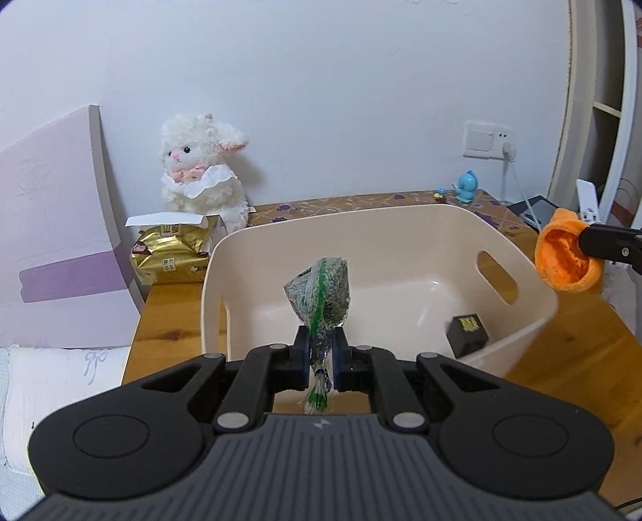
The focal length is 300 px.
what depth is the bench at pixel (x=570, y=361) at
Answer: The distance from the camera to the bench at pixel (x=570, y=361) is 0.281 m.
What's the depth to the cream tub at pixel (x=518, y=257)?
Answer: The cream tub at pixel (x=518, y=257) is at a depth of 0.269 m.
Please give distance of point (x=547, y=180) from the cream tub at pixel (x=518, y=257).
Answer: The straight-line distance between point (x=547, y=180) and the cream tub at pixel (x=518, y=257) is 0.748 m.
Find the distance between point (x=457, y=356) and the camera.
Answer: Point (x=457, y=356) appears at a camera distance of 0.304 m.
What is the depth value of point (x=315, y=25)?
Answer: Relative to the camera, point (x=315, y=25) sits at a depth of 0.433 m.
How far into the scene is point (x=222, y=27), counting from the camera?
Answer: In camera coordinates, point (x=222, y=27) has a depth of 0.399 m.
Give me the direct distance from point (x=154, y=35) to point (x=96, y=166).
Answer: In the real scene, point (x=154, y=35) and point (x=96, y=166) are separated by 0.276 m, point to point.
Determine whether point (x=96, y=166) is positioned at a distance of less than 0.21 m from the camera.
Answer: No
